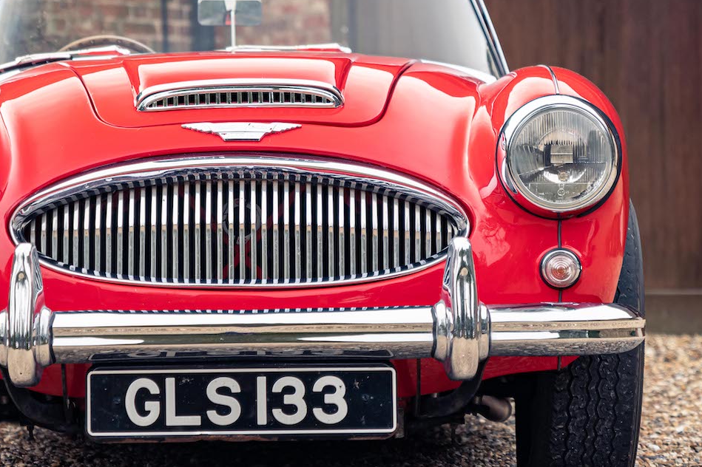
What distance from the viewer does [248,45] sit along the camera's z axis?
13.8 feet

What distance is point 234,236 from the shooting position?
2.99 meters

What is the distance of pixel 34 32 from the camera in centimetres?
411

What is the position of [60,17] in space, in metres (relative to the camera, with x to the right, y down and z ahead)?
(-0.79, -0.59, 4.21)

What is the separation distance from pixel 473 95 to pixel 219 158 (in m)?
0.61

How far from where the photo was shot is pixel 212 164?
2.99 metres

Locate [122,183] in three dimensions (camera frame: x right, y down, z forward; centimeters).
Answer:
(-44, -10, 296)

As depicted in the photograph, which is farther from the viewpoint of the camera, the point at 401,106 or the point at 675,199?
the point at 675,199

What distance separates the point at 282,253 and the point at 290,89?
0.38 metres

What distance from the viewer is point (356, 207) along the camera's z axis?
3.02 meters

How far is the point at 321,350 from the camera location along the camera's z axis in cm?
290

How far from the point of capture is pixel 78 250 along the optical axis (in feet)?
9.76

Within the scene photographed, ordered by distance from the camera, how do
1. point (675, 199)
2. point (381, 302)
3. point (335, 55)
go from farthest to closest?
1. point (675, 199)
2. point (335, 55)
3. point (381, 302)

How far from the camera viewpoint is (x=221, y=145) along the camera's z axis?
9.88 feet

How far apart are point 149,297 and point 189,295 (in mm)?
76

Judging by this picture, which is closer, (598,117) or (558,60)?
(598,117)

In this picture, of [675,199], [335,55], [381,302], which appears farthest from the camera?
[675,199]

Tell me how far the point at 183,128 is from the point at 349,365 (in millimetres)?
565

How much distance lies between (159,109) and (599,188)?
34.9 inches

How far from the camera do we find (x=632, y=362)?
3251mm

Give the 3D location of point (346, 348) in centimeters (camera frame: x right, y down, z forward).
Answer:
(-1, 21, 289)

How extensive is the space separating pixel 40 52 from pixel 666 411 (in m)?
2.23

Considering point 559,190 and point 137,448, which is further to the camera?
point 137,448
